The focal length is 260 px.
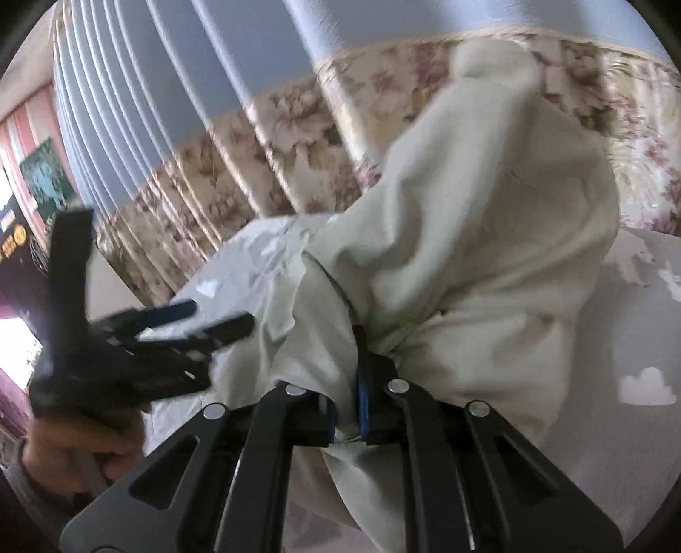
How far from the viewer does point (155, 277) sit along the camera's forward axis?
1.28 meters

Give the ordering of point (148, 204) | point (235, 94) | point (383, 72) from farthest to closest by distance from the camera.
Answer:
point (148, 204)
point (235, 94)
point (383, 72)

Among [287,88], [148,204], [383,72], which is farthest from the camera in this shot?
[148,204]

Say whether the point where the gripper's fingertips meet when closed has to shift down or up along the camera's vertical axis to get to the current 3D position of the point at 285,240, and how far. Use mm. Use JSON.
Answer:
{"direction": "up", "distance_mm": 91}

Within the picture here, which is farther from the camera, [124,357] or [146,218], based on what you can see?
[146,218]

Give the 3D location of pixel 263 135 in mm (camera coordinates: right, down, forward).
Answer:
(-140, -248, 416)

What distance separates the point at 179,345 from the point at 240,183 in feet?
1.65

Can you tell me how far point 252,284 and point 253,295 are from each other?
30 millimetres

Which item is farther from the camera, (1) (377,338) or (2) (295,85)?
(2) (295,85)

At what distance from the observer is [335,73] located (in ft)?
0.90

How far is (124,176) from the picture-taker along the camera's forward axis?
0.86m

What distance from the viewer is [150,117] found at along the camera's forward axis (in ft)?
1.51

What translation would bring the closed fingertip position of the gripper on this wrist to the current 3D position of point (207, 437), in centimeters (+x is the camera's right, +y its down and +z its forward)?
(-3.7, 0.8, -7.5)

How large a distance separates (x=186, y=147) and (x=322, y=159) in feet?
1.18

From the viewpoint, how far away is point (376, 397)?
0.08 metres

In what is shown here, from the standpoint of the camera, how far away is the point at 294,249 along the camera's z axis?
0.41m

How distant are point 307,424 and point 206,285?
45.2 cm

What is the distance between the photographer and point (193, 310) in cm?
22.4

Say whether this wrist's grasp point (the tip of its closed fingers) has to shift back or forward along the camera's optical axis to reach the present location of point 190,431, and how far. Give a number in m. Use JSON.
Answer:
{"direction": "back", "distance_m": 0.075}

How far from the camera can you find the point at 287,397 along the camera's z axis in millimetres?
78

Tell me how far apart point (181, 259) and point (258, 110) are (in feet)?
3.45

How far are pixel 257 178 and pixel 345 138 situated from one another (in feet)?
0.87

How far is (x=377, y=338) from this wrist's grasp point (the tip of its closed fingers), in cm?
2.1

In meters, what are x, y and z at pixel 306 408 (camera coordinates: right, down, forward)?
(-0.011, 0.045, 0.077)

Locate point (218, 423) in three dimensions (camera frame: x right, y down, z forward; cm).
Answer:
(-3.5, 4.4, 6.0)

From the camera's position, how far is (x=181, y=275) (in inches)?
50.80
